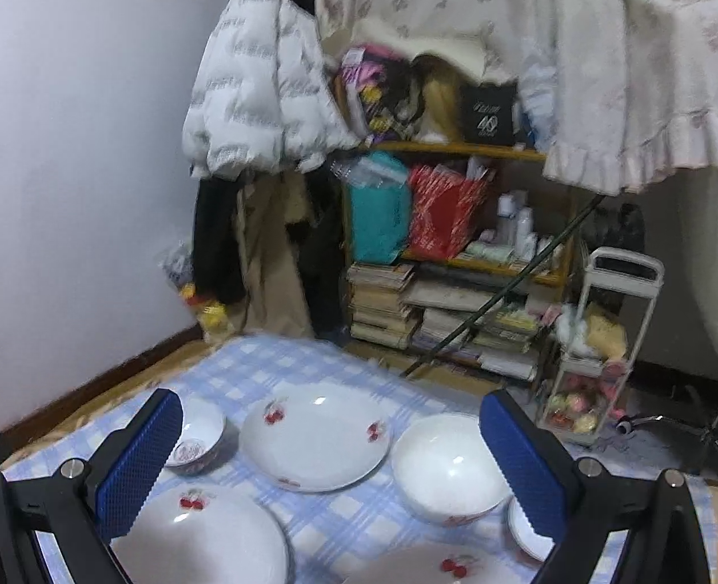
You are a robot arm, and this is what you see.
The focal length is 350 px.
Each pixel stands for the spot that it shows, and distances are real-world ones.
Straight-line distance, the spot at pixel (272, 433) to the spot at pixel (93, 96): 1202 mm.
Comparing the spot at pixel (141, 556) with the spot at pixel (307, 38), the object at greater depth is the spot at pixel (307, 38).
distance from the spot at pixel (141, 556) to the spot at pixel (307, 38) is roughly 1238 mm
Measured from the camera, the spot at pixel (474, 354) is 1087 mm away.
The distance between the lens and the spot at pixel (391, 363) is 1207 mm.
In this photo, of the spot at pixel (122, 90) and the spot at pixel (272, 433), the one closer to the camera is the spot at pixel (272, 433).
